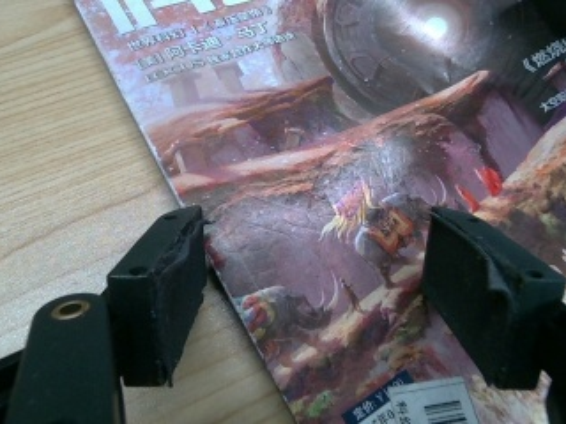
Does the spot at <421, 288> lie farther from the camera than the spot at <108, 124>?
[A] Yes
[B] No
B
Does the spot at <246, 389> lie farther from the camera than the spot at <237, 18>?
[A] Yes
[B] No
B
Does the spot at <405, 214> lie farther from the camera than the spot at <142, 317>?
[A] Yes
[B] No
A
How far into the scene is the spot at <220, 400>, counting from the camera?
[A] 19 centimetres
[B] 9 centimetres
B
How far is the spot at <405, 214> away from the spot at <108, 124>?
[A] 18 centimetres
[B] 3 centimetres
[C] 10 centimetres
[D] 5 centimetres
C
